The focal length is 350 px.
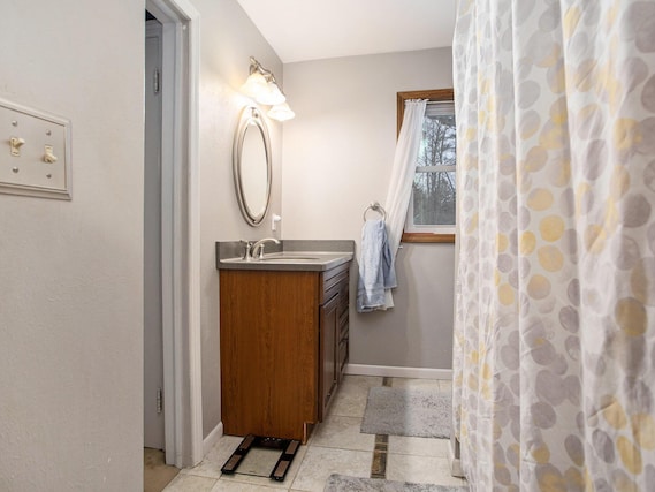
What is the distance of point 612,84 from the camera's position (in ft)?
1.64

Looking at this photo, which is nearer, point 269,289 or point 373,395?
point 269,289

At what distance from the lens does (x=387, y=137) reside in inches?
104

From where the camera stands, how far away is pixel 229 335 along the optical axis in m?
1.81

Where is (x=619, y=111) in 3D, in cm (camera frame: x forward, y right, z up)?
(48, 41, 19)

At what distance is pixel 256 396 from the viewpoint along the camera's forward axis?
5.89ft

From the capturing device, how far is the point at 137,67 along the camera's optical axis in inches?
38.6

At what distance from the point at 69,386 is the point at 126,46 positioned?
87 centimetres

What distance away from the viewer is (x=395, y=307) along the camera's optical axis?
2677 millimetres

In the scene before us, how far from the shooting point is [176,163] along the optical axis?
1.56m

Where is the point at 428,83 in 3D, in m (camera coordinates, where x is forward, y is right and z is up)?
(2.59, 0.76, 1.21)

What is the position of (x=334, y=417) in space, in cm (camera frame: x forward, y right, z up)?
(205, 4, -101)

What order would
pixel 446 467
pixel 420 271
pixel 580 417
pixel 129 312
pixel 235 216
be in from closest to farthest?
pixel 580 417 < pixel 129 312 < pixel 446 467 < pixel 235 216 < pixel 420 271

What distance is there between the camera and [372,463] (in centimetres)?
162

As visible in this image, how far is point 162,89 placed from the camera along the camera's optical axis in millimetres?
1575

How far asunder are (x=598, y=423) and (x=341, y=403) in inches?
74.2

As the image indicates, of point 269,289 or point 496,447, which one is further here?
point 269,289

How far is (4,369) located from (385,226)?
219 centimetres

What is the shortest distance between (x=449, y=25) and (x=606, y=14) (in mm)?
2103

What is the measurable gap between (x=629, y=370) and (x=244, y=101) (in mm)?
2127

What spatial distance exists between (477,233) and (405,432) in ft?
4.22

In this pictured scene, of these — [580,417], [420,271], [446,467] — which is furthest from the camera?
[420,271]

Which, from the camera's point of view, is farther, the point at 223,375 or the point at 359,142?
the point at 359,142
